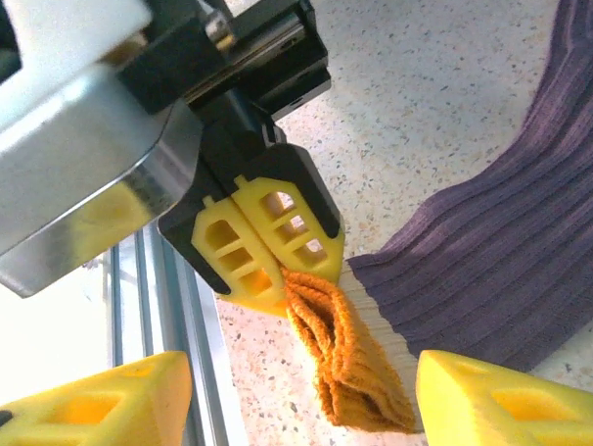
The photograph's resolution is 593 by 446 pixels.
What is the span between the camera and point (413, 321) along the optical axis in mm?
170

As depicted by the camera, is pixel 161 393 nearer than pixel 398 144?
Yes

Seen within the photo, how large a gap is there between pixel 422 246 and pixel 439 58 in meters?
0.128

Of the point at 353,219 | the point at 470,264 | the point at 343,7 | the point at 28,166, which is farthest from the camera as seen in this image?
the point at 343,7

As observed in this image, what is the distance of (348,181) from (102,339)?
0.716 feet

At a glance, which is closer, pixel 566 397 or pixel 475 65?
pixel 566 397

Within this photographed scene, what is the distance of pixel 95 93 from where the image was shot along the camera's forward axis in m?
0.055

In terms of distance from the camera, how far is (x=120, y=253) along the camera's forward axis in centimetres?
32.7

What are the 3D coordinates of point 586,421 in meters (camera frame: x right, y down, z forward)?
(0.046, 0.031, 0.059)

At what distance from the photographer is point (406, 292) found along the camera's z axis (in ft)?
0.577

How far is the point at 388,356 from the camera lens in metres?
0.169

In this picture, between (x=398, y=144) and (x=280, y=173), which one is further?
(x=398, y=144)

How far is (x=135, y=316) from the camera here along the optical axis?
10.97 inches

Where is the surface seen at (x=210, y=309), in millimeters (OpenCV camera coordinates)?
(-56, 56, 250)

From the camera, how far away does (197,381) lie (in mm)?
224

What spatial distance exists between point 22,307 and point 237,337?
0.956 feet

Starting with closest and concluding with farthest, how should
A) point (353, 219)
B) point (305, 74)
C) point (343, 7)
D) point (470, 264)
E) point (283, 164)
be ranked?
point (283, 164) < point (305, 74) < point (470, 264) < point (353, 219) < point (343, 7)

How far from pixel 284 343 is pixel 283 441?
0.046 meters

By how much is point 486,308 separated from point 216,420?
0.148 m

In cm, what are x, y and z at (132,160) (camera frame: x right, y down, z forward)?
(-2.6, -1.0, 6.1)

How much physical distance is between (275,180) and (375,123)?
138 mm

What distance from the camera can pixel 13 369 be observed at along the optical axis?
13.19 inches

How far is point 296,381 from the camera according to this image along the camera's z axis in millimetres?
187
